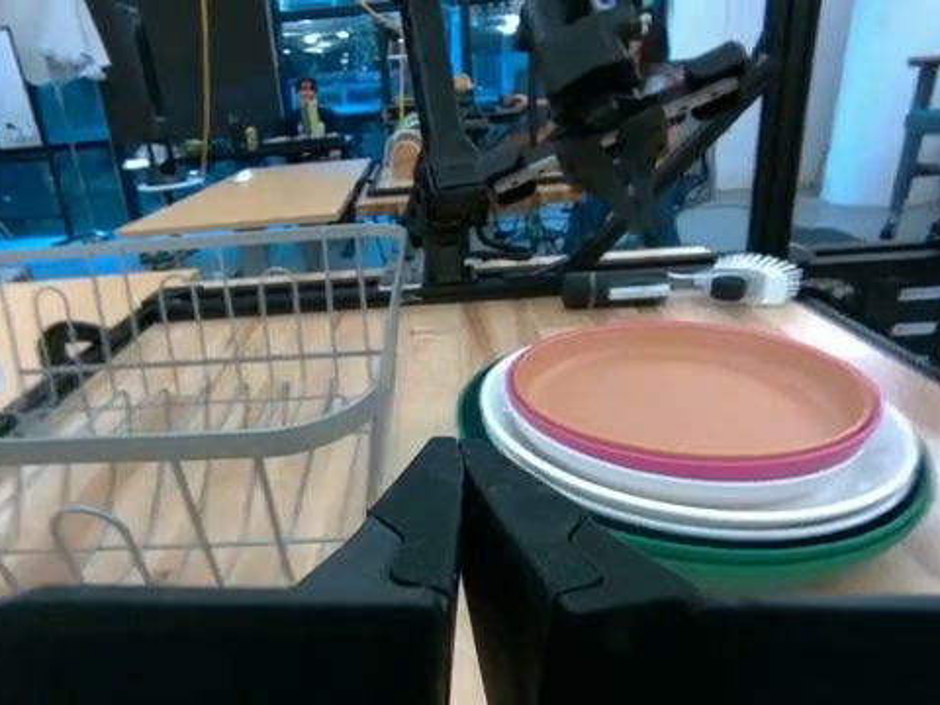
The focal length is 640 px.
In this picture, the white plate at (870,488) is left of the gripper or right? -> Right
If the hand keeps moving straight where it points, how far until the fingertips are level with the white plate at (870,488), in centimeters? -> Roughly 14.5 cm
